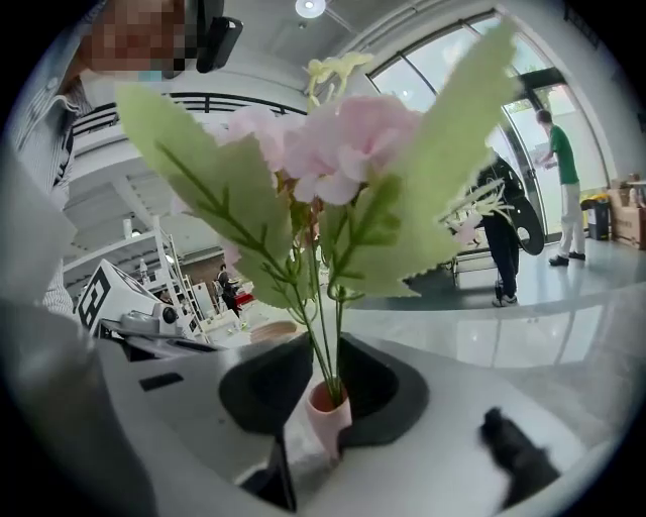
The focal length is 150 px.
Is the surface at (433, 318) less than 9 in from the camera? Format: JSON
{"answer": false}
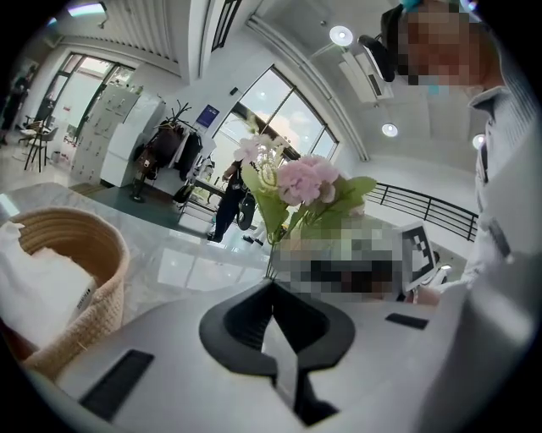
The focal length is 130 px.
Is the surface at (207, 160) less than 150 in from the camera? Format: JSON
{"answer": true}
